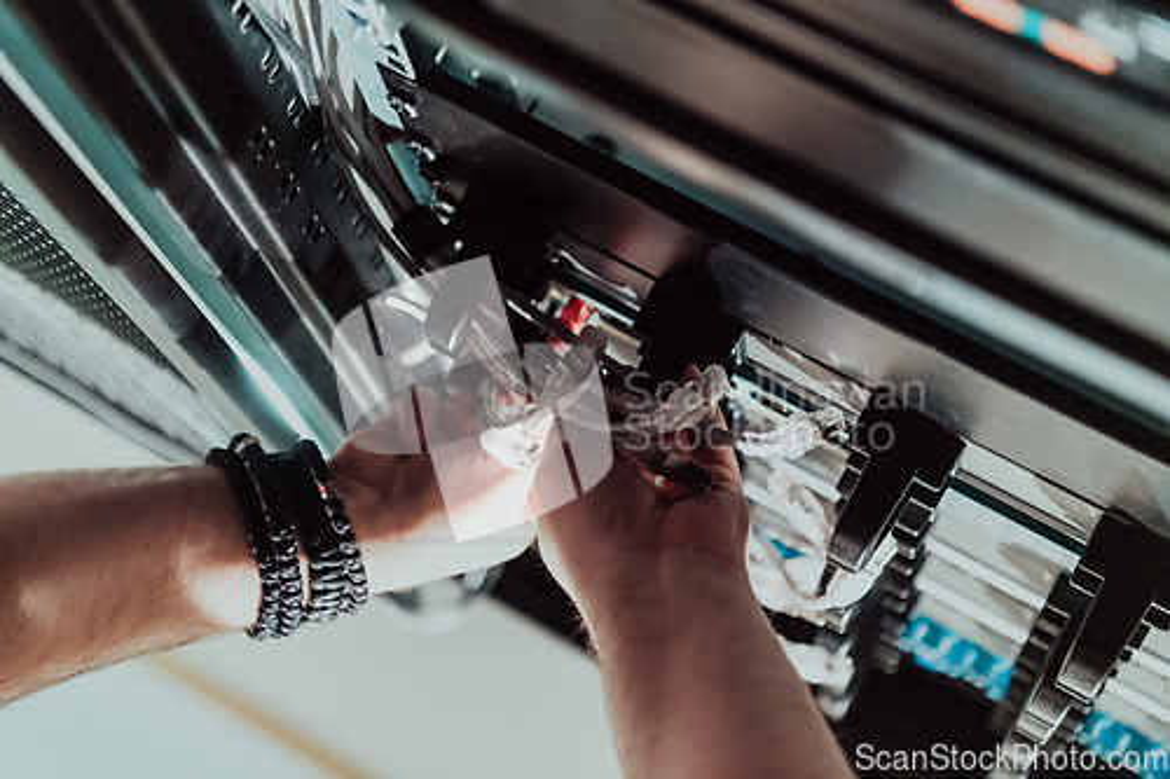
the black beaded bracelet at (x=277, y=532) z-depth (centimeters) = 42.1
closest to lens, the surface at (x=1012, y=47) or the surface at (x=555, y=36) = surface at (x=1012, y=47)
estimated depth of the surface at (x=78, y=99) (centimeters) = 36.6
the surface at (x=441, y=628) distance from viewpoint (centimeters) = 55.7
true distance the surface at (x=1012, y=47) to the black beaded bracelet at (x=277, y=532) (centimeters) = 28.6
